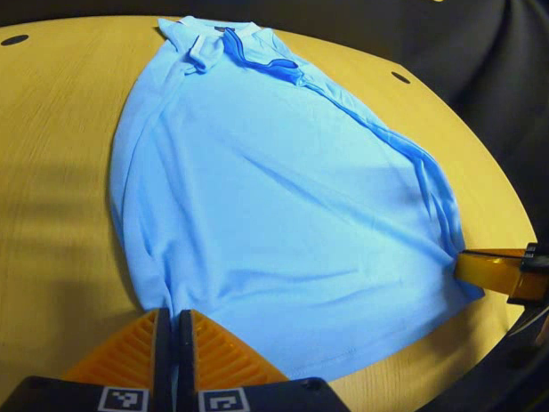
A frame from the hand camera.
Operator: From this vantage point, how far off is the shirt near (268,199)?
Robot: 20.8 cm
Operator: From the camera's point of view, is the spot at pixel (103,379) or the spot at pixel (65,337) farther away?
Robot: the spot at pixel (65,337)
Operator: Distance of the spot at pixel (206,198) from the lens?
Robot: 18.9 cm
Operator: Looking at this photo, is the spot at pixel (201,271) farther from the camera than the spot at pixel (129,332)? Answer yes or no.
Robot: yes
Operator: From where this photo was taken, how far away is the spot at pixel (51,117)?
Robot: 18.2 cm
Operator: The spot at pixel (4,367) — depth?
Robot: 7.4 cm
